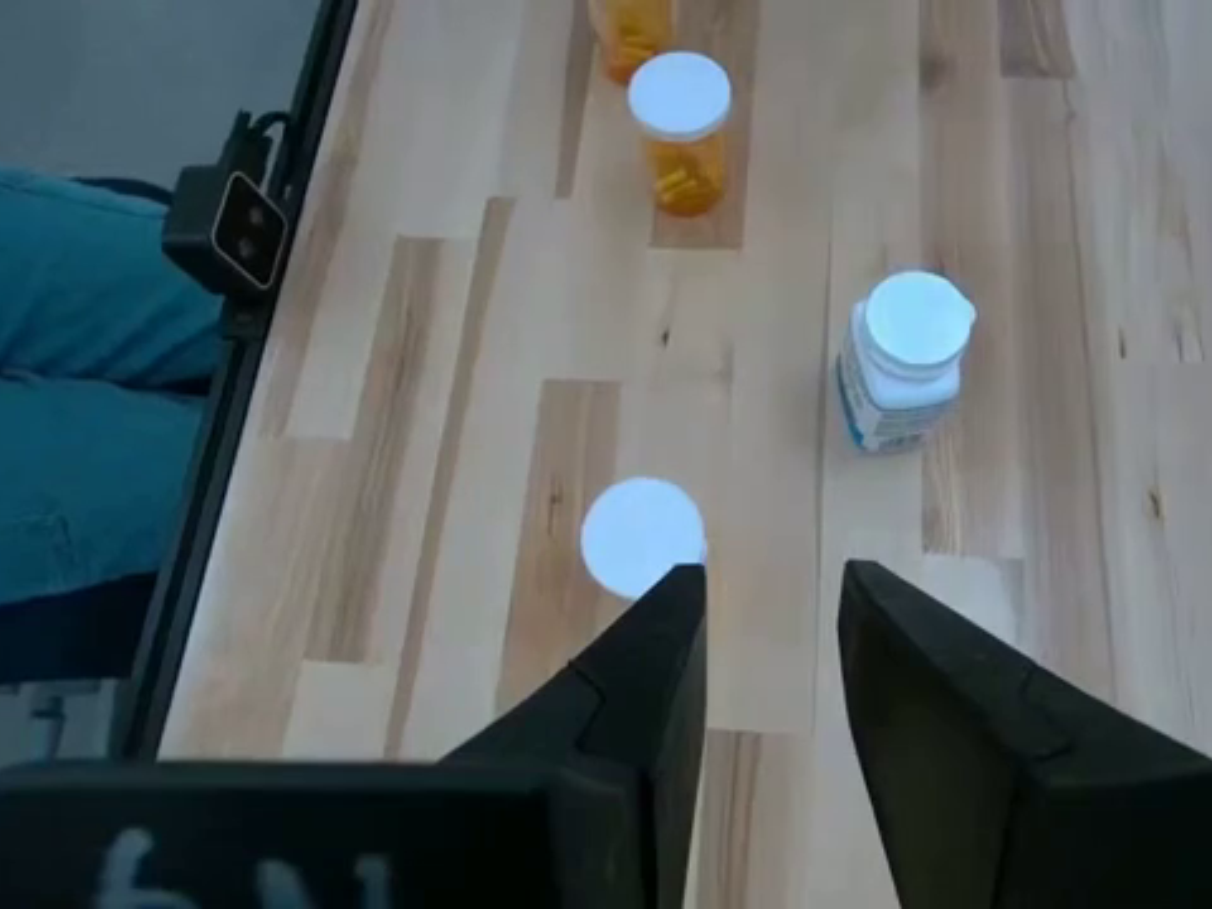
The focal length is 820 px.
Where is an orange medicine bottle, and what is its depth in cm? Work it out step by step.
Location: (677, 92)
Endpoints: (680, 51), (680, 215)
Apparent span = 215 - 51 = 164 px
Physical span ≈ 7.6 cm
Depth = focal length × physical span / apparent span = 820 × 7.6 / 164 = 38.0 cm
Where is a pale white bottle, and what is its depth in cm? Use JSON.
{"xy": [915, 316], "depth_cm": 30.3}
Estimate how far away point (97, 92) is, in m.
1.375
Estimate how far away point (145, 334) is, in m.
0.622
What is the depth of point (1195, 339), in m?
0.385
